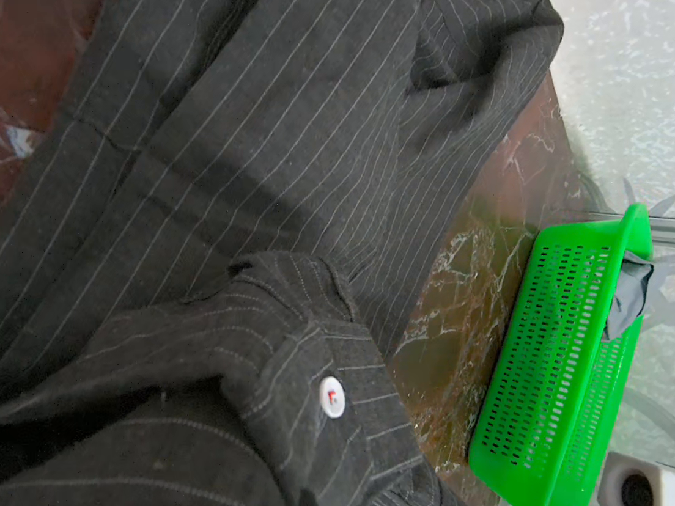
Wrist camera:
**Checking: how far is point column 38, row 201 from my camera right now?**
13.9 centimetres

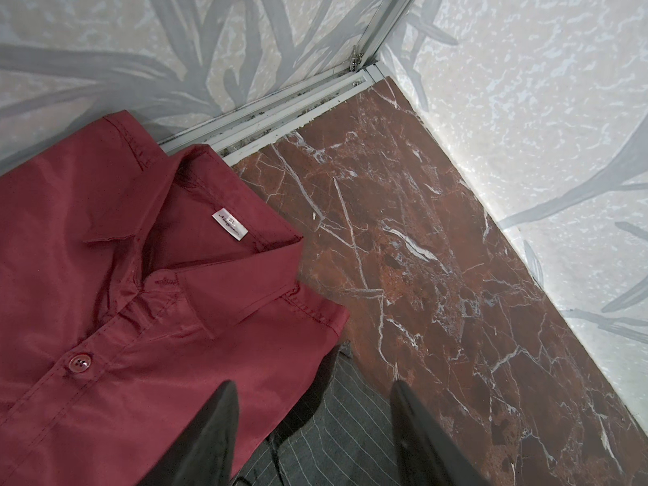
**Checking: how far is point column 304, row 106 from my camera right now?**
37.5 centimetres

